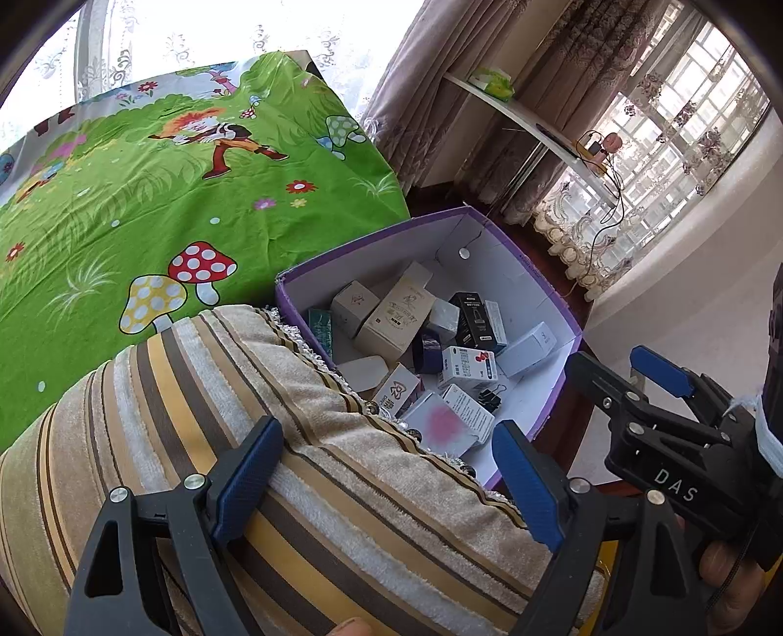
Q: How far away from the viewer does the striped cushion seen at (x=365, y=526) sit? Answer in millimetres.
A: 83
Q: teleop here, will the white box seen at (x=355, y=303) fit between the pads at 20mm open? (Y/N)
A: N
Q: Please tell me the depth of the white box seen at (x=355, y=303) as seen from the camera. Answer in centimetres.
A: 32.8
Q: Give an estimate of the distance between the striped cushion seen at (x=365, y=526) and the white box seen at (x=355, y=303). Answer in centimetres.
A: 26.6
